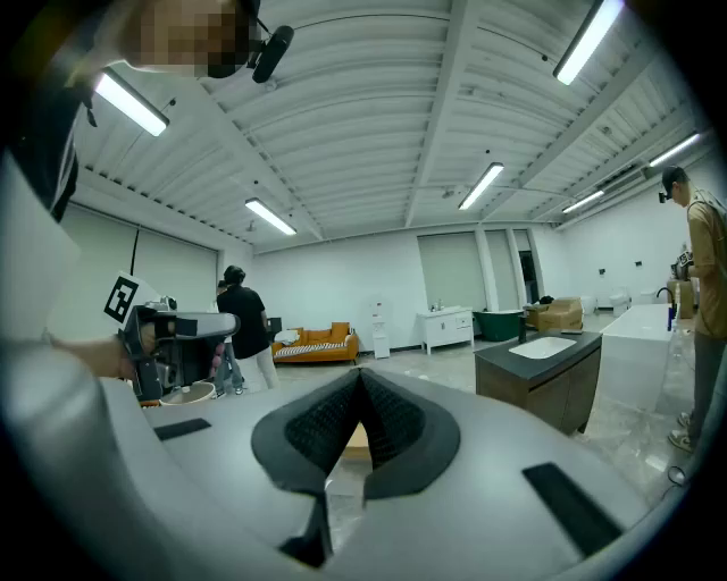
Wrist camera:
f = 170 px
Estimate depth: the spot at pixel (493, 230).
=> I'd estimate 380.9 cm.
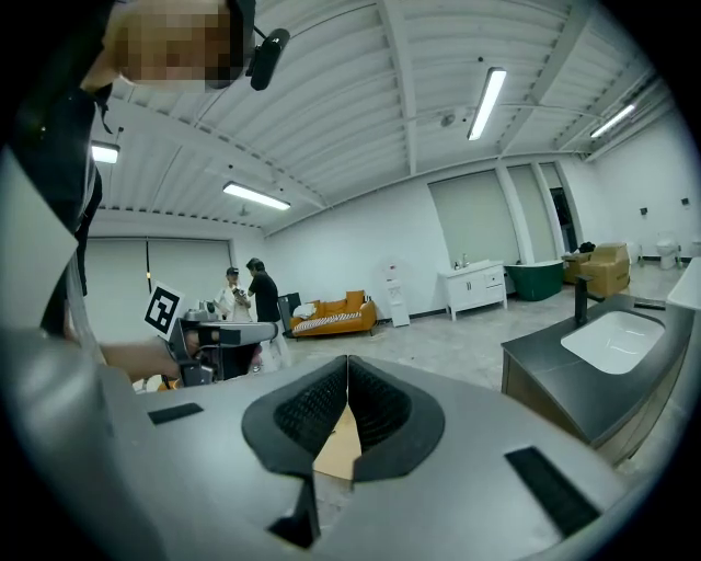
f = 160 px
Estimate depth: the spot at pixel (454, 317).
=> I'd estimate 243.3 cm.
